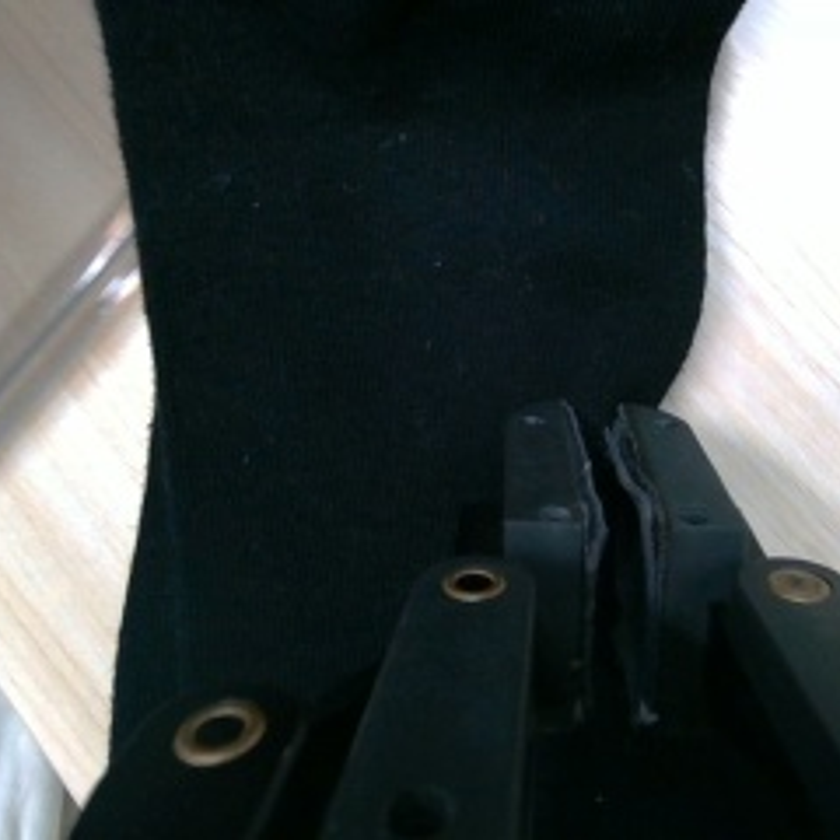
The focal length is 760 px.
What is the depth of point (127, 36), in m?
0.107
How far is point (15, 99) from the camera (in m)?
0.137
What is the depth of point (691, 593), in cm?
6.5
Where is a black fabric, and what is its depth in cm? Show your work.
Pixel: (414, 166)
Opposite edges: (159, 371), (673, 371)
Size in pixels = 673 − 159 = 514 px
Real size ≈ 7.2 cm
Depth = focal length × real size / size in pixels = 760 × 7.2 / 514 = 10.6 cm
